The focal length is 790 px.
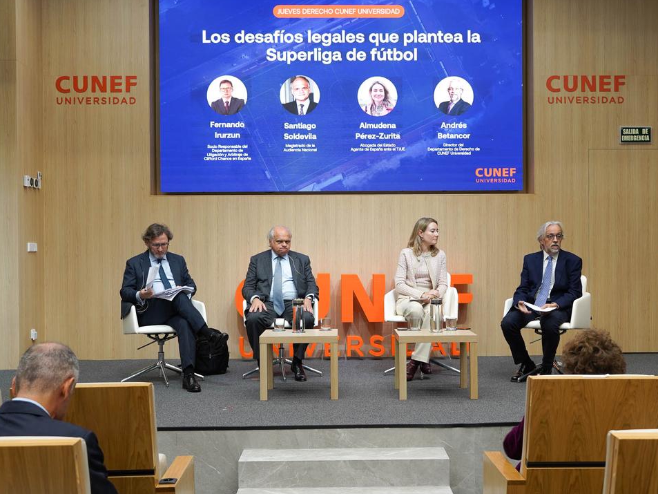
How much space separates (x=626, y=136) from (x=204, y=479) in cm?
521

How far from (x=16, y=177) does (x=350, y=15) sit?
11.1 feet

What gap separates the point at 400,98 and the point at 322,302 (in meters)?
2.07

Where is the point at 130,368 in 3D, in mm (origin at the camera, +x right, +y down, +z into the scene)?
(-1712, 1051, 6861)

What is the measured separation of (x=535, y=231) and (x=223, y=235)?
296 cm

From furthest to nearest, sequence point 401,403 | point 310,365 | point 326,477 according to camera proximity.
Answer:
point 310,365 > point 401,403 > point 326,477

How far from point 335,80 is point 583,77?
236 cm

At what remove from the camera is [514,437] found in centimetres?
304

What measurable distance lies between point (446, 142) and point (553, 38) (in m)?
1.42

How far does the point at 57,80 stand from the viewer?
748 centimetres

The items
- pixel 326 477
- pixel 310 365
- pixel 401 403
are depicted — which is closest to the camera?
pixel 326 477

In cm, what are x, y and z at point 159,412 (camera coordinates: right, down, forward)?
(-105, 103, 493)

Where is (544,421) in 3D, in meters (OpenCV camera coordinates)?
(0.73, 0.60, 2.66)

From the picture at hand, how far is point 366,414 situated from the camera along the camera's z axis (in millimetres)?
4877

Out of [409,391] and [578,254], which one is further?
[578,254]

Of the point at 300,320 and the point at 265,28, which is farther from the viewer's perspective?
the point at 265,28

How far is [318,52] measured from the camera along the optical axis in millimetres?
7499

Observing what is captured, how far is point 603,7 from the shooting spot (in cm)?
748

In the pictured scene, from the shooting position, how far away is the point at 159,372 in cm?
661

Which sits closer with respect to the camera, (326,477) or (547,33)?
(326,477)

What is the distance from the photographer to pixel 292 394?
221 inches

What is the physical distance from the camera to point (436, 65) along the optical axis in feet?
24.6

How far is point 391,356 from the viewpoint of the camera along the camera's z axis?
7.53 meters
